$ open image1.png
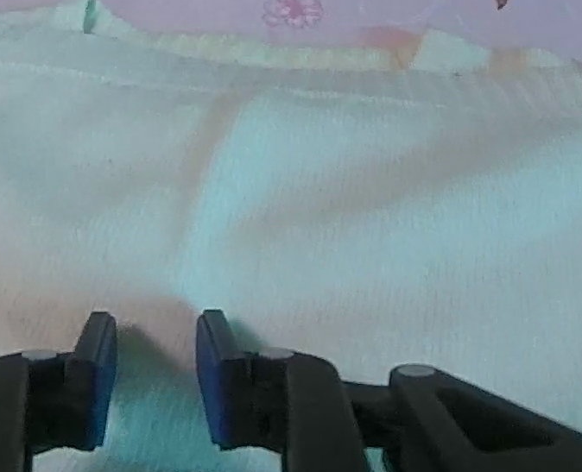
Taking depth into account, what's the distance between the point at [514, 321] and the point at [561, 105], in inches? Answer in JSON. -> {"result_in": 4.0}
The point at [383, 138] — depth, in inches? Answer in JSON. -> {"result_in": 8.7}
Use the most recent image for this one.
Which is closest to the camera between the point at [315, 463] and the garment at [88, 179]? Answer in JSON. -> {"result": "point at [315, 463]"}
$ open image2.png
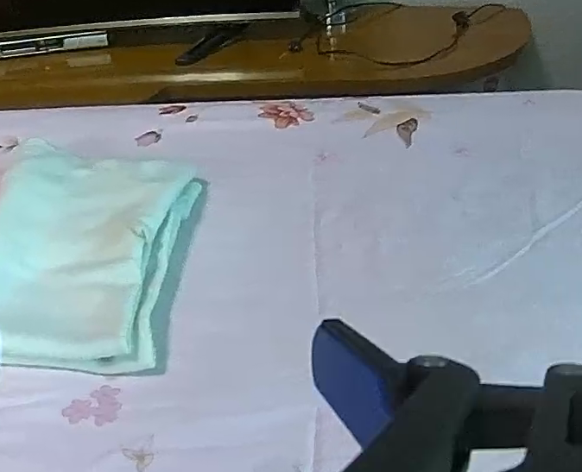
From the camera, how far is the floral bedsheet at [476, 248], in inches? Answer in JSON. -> {"result_in": 21.7}
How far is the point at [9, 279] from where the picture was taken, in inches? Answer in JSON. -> {"result_in": 19.9}
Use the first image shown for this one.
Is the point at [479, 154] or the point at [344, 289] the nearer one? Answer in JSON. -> {"result": "point at [344, 289]"}
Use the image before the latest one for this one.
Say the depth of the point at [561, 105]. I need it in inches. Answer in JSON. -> {"result_in": 9.1}
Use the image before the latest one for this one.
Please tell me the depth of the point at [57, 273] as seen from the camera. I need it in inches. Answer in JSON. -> {"result_in": 7.2}
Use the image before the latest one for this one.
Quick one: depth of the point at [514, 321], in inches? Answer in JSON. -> {"result_in": 7.0}
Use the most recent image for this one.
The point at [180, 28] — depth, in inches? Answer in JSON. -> {"result_in": 49.2}
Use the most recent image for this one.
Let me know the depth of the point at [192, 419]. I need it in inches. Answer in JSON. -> {"result_in": 16.0}
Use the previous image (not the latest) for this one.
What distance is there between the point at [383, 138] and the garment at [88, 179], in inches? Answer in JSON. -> {"result_in": 4.0}
